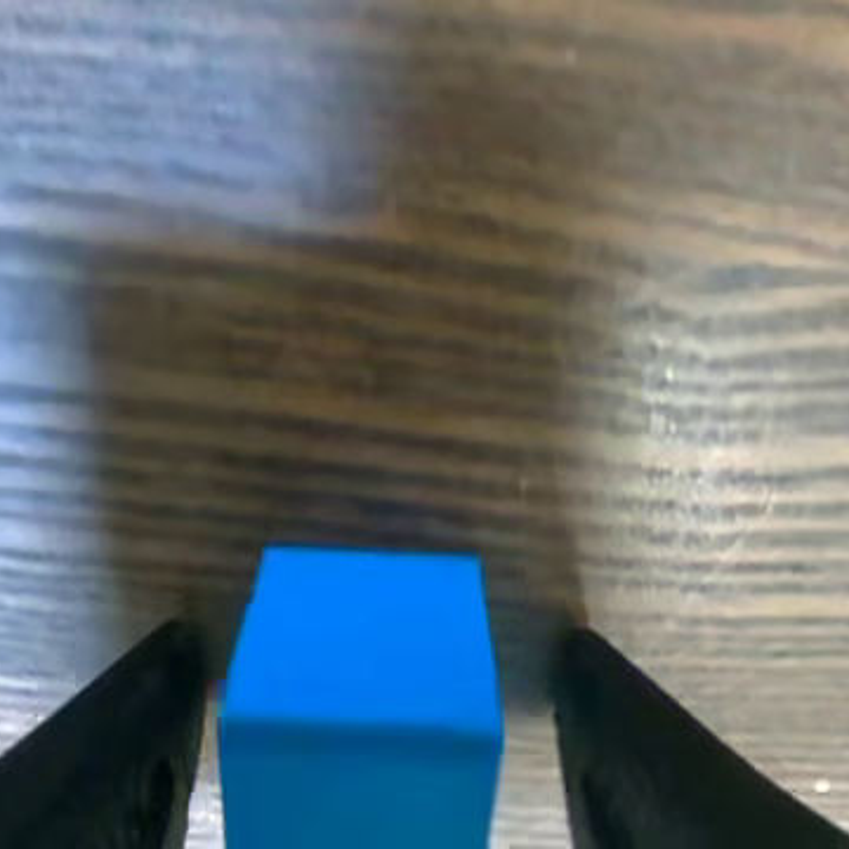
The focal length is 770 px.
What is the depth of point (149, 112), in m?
0.072
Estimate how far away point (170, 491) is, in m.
0.088
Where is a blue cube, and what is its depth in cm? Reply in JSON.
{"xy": [359, 706], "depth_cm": 6.9}
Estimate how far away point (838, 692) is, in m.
0.099
